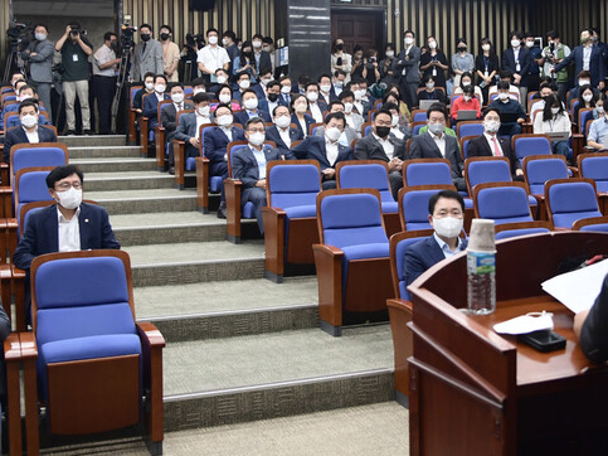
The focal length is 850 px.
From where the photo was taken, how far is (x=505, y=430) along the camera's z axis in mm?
1224

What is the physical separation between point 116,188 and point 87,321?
3.89 m

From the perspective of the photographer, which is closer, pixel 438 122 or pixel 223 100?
pixel 438 122

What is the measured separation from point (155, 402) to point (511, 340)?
185 cm

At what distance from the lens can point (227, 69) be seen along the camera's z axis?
10.8m

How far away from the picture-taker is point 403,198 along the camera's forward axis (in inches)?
180

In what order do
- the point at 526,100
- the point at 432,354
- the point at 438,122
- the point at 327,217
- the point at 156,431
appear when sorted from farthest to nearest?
the point at 526,100
the point at 438,122
the point at 327,217
the point at 156,431
the point at 432,354

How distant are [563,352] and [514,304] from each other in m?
0.27

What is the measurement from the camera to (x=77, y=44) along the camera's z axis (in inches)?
380

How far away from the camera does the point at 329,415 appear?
11.1ft

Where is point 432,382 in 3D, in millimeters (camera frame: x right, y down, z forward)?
(223, 268, 1471)

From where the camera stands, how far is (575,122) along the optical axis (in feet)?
31.9

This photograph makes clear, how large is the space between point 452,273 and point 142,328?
5.83ft

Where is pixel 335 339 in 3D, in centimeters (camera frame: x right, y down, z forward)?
(15, 54, 408)

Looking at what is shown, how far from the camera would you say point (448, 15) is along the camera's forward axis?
46.0ft

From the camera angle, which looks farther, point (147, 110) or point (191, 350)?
point (147, 110)

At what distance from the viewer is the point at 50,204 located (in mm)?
3874

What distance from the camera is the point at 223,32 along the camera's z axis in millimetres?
12857

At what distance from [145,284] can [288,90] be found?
514 centimetres

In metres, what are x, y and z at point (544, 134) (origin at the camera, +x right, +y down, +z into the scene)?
(2.03, -0.79, 7.23)

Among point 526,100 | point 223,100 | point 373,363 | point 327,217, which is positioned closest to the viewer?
point 373,363

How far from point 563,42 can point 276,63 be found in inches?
200

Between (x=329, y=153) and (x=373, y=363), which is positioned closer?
(x=373, y=363)
